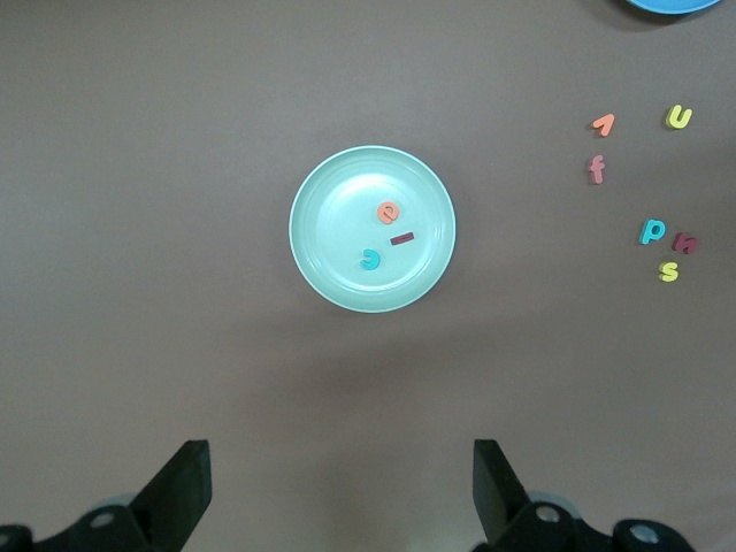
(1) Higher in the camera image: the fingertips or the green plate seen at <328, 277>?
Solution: The green plate seen at <328, 277> is higher in the camera image.
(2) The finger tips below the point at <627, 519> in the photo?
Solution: No.
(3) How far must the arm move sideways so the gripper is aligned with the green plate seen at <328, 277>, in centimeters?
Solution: Best guess: 4.4 centimeters to the left.
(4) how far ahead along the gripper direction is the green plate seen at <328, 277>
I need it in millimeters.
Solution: Around 391 millimeters to go.
